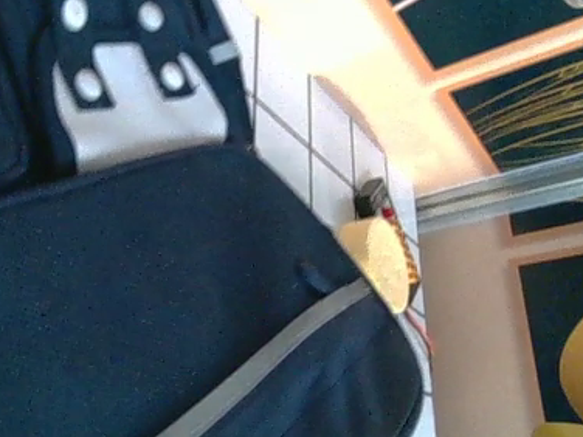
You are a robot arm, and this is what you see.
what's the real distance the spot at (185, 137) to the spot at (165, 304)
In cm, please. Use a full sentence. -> The vector from the spot at (185, 137) to the spot at (165, 304) has a length of 10.2 cm.
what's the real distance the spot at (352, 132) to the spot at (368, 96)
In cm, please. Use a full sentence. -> The vector from the spot at (352, 132) to the spot at (368, 96) has a length of 4.9 cm.
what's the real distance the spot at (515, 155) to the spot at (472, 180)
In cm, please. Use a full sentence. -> The vector from the spot at (515, 155) to the spot at (472, 180) has a length of 7.3 cm.
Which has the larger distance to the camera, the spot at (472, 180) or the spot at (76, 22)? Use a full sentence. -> Of the two, the spot at (472, 180) and the spot at (76, 22), the farther is the spot at (472, 180).
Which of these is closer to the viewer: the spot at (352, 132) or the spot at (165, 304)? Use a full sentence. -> Checking the spot at (352, 132) against the spot at (165, 304), the one with less depth is the spot at (165, 304).
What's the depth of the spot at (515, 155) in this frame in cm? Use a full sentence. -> In this image, the depth of the spot at (515, 155) is roughly 84.0 cm.
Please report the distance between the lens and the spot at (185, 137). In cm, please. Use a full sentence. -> The distance between the camera and the spot at (185, 137) comes out to 31.0 cm.
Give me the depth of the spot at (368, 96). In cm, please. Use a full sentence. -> The camera is separated from the spot at (368, 96) by 72.0 cm.
